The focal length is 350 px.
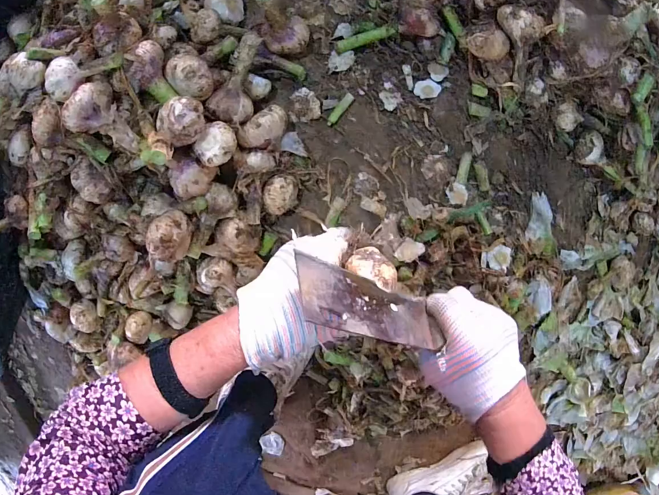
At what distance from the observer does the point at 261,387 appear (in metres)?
0.327

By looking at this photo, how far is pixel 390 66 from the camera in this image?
1.315ft

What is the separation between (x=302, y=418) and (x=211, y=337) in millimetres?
342

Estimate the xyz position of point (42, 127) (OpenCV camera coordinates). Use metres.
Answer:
(-0.297, -0.133, 0.262)

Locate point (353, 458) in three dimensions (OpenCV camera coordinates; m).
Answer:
(0.048, 0.377, 0.552)

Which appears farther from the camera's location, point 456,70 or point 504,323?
point 456,70

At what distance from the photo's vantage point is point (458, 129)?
0.424 m

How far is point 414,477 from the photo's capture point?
0.547 metres

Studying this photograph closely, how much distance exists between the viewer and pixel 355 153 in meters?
0.425

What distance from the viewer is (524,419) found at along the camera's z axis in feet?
0.845

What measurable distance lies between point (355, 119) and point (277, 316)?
0.273 metres

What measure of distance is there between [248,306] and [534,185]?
1.374 ft

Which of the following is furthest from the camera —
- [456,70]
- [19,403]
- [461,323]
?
[19,403]

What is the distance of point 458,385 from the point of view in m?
0.267

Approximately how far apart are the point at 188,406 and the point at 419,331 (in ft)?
0.655

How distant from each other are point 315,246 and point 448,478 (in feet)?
1.734

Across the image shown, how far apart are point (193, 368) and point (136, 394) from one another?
0.189ft

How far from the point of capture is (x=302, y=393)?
50.9 centimetres

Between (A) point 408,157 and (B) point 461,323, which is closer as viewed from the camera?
(B) point 461,323

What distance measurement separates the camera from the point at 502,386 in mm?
263

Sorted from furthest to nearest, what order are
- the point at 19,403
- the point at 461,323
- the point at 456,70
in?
1. the point at 19,403
2. the point at 456,70
3. the point at 461,323

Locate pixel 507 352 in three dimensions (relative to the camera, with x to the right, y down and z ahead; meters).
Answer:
(0.161, 0.091, 0.278)

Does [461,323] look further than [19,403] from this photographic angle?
No
